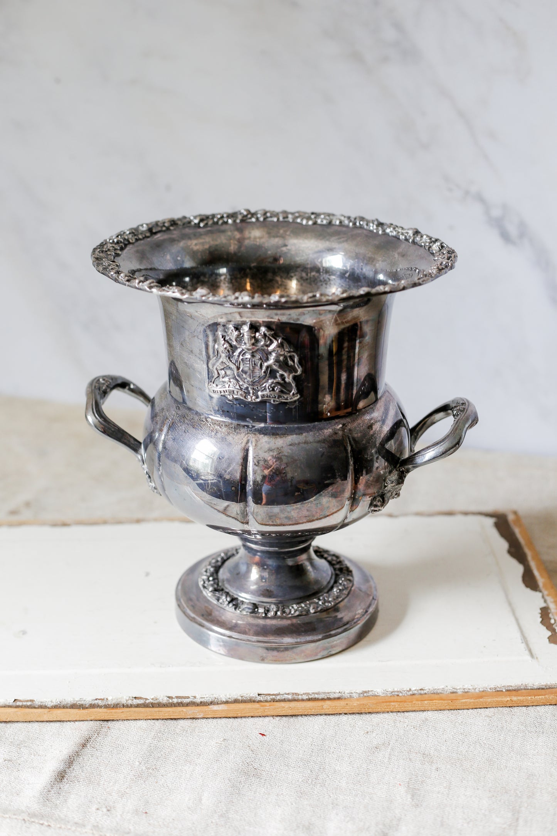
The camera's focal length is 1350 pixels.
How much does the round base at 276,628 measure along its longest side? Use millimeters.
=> about 117 millimeters
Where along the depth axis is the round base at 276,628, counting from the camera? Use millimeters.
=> about 805 millimeters
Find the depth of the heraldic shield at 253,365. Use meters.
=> about 0.724 meters
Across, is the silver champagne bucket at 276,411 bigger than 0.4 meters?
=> no
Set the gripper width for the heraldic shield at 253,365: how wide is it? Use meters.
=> about 0.048 meters
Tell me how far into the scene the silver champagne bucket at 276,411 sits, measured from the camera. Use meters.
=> about 0.739 meters
